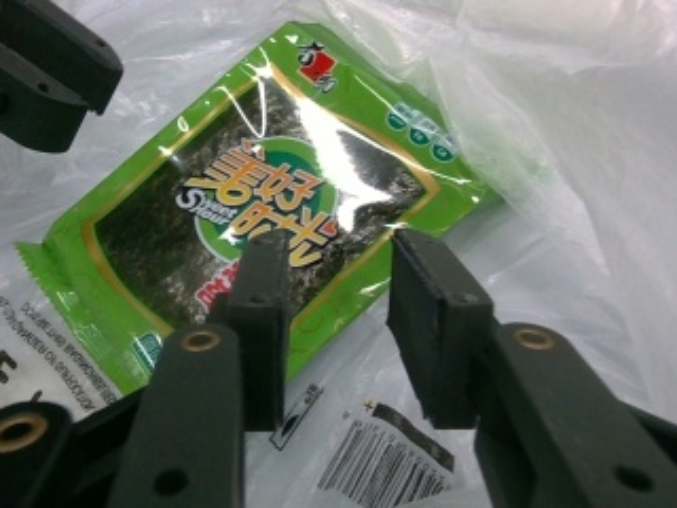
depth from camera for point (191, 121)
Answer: 6.7 inches
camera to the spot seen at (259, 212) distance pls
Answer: 6.0 inches
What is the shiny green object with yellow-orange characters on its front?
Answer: It is a packet of food that looks like a seaweed snack.
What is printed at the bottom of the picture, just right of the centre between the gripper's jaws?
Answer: It is a black barcode printed on clear plastic.
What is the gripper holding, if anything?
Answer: Nothing, its jaws are open.
